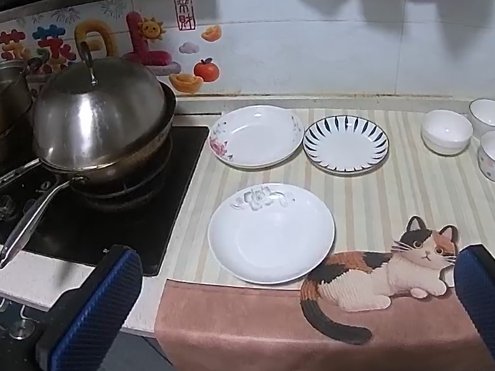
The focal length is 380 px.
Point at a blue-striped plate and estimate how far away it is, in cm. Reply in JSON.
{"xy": [346, 144], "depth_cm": 83.5}
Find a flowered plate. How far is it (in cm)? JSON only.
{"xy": [256, 136], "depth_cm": 86.8}
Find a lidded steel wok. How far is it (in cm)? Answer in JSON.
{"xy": [103, 117], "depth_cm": 59.5}
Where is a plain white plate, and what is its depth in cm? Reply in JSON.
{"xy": [271, 233], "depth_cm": 65.6}
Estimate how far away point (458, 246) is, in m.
0.610
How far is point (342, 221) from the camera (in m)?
0.673
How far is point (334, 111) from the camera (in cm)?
92.5
